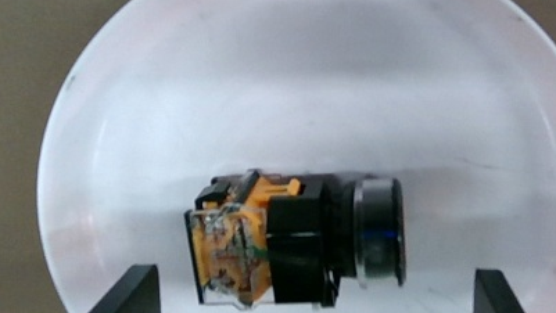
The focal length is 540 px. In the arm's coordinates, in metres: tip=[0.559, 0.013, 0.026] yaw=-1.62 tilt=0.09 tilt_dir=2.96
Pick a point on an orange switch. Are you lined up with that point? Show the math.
Orange switch: at (298, 240)
Spot straight below the gripper: (321, 281)
Gap right in the picture ~ -0.007 m
Gap up in the picture ~ 0.015 m
Picture right, in the arm's axes = (cos(yaw), sin(yaw)) = (cos(-1.62), sin(-1.62)) = (-0.049, -0.999)
Picture up, in the arm's axes = (-sin(yaw), cos(yaw)) = (0.999, -0.049)
Move = gap right * picture right + gap up * picture up = -0.007 * (-0.049, -0.999) + 0.015 * (0.999, -0.049) = (0.015, 0.006) m
New position = tip + move = (0.559, 0.013) + (0.015, 0.006) = (0.574, 0.019) m
Length of the move = sqrt(0.015**2 + 0.006**2) = 0.016 m
Lined up (within 0.02 m)? 0.016 < 0.02, so yes
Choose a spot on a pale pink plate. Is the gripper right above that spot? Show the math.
Pale pink plate: at (326, 15)
Spot straight below the gripper: (321, 281)
Gap right in the picture ~ 0.001 m
Gap up in the picture ~ 0.079 m
Picture right, in the arm's axes = (cos(yaw), sin(yaw)) = (cos(-1.62), sin(-1.62)) = (-0.049, -0.999)
Picture up, in the arm's axes = (-sin(yaw), cos(yaw)) = (0.999, -0.049)
Move = gap right * picture right + gap up * picture up = 0.001 * (-0.049, -0.999) + 0.079 * (0.999, -0.049) = (0.079, -0.005) m
New position = tip + move = (0.559, 0.013) + (0.079, -0.005) = (0.638, 0.008) m
Length of the move = sqrt(0.079**2 + (-0.005)**2) = 0.079 m
Lined up (within 0.02 m)? 0.079 >= 0.02, so no
